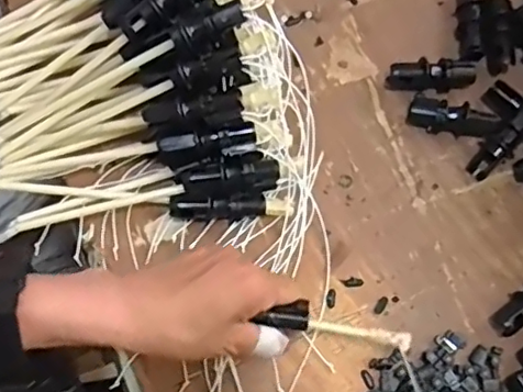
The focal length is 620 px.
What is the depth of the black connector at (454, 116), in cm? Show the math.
Endpoints: (407, 111), (499, 126)
True size ~ 7.1 cm
Size in the image = sqrt((499 - 407)**2 + (126 - 111)**2) = 93 px
Distance from the camera = focal length * true size / size in the image = 620 * 7.1 / 93 = 47.3 cm
